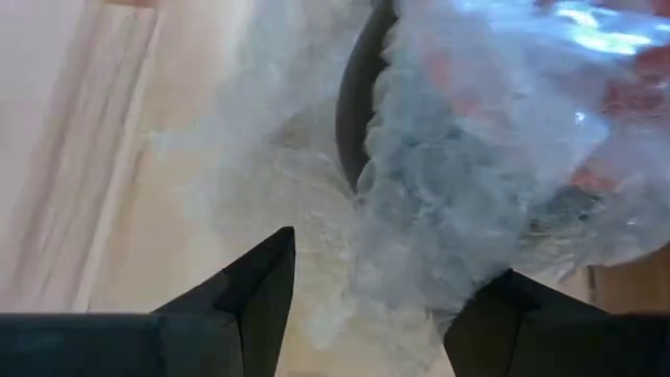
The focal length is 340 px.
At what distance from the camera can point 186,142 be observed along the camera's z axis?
0.151 meters

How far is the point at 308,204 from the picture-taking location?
0.150m

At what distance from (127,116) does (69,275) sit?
0.233ft

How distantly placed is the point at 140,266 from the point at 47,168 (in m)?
0.059

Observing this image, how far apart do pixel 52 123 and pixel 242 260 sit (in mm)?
130

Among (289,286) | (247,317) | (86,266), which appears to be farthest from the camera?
(86,266)

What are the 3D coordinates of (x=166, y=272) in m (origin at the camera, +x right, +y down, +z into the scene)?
(-0.069, 0.034, 0.138)

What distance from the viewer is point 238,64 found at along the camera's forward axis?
162 millimetres

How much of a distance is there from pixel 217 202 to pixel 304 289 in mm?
53

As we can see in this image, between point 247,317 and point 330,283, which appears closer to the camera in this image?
point 247,317

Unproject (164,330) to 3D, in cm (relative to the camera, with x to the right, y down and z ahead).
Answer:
(-1.8, 1.5, 3.6)

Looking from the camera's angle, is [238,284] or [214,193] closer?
[238,284]

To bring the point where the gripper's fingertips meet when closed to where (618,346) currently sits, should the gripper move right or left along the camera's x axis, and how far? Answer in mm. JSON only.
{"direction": "right", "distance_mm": 24}

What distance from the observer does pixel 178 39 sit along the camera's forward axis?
163 millimetres

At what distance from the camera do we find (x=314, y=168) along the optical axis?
0.503 ft

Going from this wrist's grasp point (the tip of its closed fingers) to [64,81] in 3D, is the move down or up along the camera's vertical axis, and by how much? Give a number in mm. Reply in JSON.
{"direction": "up", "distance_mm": 68}

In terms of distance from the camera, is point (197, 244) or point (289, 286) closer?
point (289, 286)

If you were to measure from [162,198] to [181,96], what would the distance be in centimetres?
4.8

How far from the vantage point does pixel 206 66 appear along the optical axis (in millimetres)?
160

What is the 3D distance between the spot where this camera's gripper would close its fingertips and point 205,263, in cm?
7.2

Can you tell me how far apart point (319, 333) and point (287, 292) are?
55 millimetres

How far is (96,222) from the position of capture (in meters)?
0.140

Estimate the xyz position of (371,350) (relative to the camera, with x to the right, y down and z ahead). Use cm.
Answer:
(1.5, 6.6, 13.8)

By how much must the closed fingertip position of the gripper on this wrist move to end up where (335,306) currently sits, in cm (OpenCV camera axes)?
(-1.0, 3.0, 3.2)

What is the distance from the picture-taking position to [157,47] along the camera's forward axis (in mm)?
161

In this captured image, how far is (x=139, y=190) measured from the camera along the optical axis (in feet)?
0.475

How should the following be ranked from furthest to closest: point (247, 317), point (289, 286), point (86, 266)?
point (86, 266) > point (289, 286) > point (247, 317)
